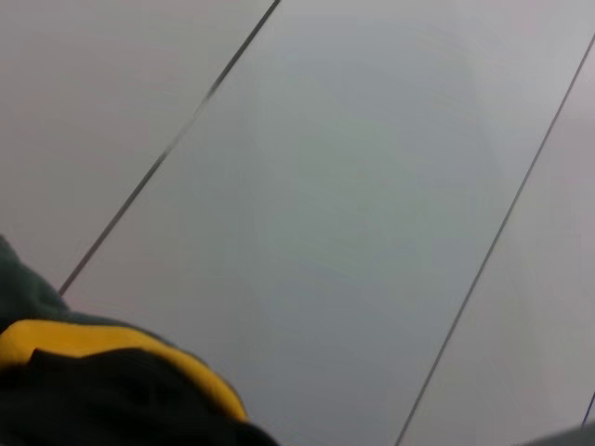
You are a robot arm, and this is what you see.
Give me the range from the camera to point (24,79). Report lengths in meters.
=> 0.441m
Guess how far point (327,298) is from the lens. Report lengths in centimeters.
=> 56.1cm
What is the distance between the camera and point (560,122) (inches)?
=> 29.5in
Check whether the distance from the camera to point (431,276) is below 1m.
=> Yes
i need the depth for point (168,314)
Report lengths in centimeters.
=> 49.2cm
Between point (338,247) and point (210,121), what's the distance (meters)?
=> 0.177m
